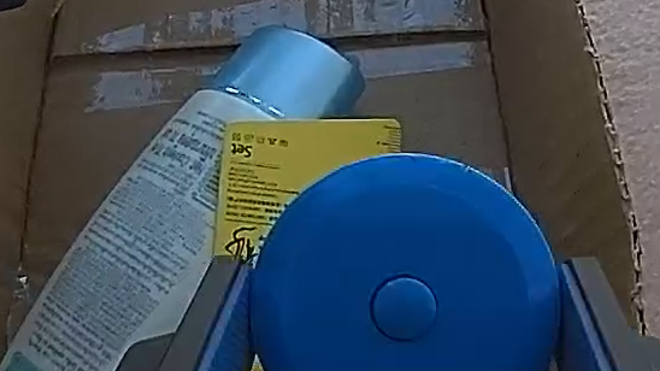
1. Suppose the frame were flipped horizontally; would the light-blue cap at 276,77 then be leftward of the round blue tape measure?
No
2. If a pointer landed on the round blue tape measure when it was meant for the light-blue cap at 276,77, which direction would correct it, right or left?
Left
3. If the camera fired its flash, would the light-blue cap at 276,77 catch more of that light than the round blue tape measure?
No
